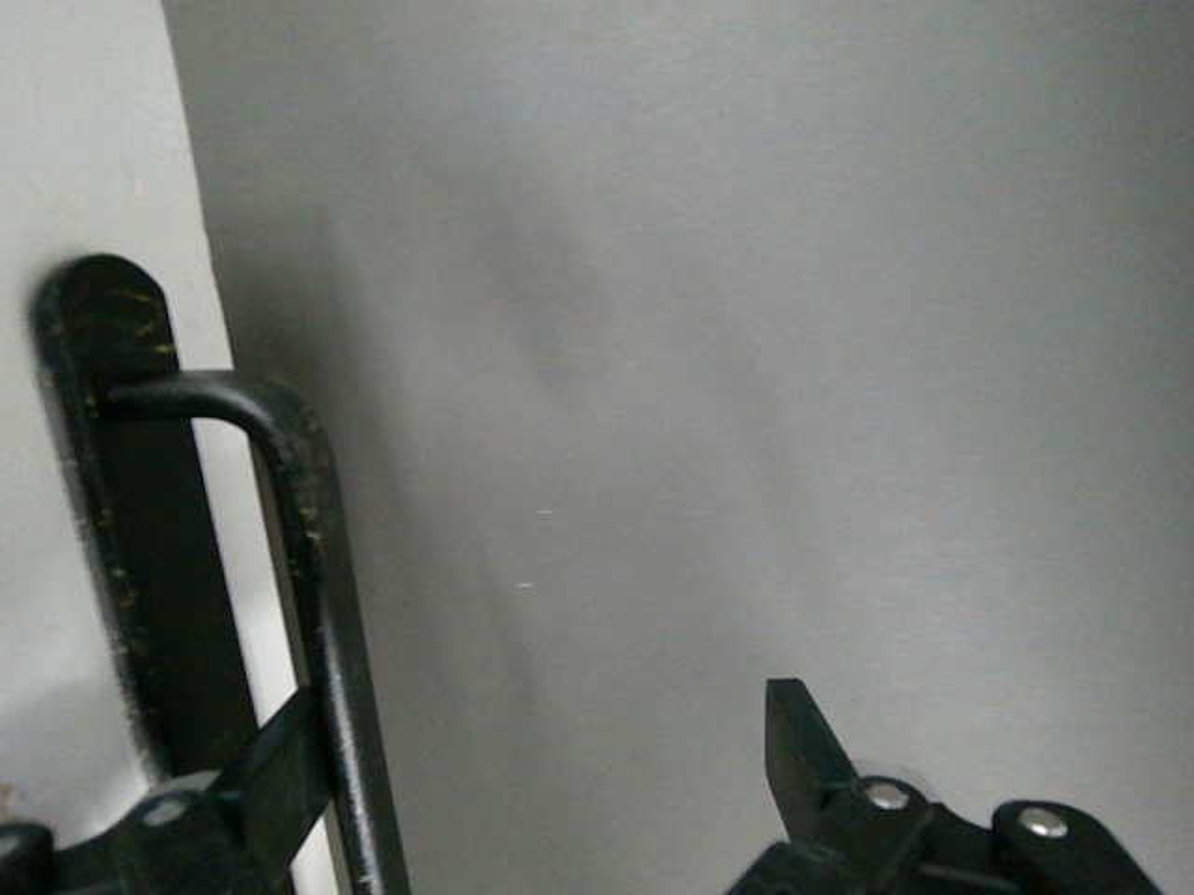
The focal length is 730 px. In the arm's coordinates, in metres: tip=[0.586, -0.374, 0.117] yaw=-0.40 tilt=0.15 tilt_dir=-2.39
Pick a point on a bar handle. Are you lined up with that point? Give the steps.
Bar handle: pixel (308, 599)
Going straight down, the gripper lands at: (596, 540)
Gap right in the picture ≈ -0.039 m
Gap up in the picture ≈ 0.044 m, after correcting for the viewing angle (in raw pixels, the point is below the landing spot)
Picture right, in the arm's axes = (cos(yaw), sin(yaw)) = (cos(-0.40), sin(-0.40)) = (0.921, -0.389)
Picture up, in the arm's axes = (-sin(yaw), cos(yaw)) = (0.389, 0.921)
Move = gap right · picture right + gap up · picture up = -0.039 · (0.921, -0.389) + 0.044 · (0.389, 0.921) = (-0.019, 0.056) m
New position = tip + move = (0.586, -0.374) + (-0.019, 0.056) = (0.567, -0.318) m
Distance to move = √((-0.019)² + 0.056²) = 0.059 m
Lined up (within 0.02 m)? 0.059 ≥ 0.02, so no
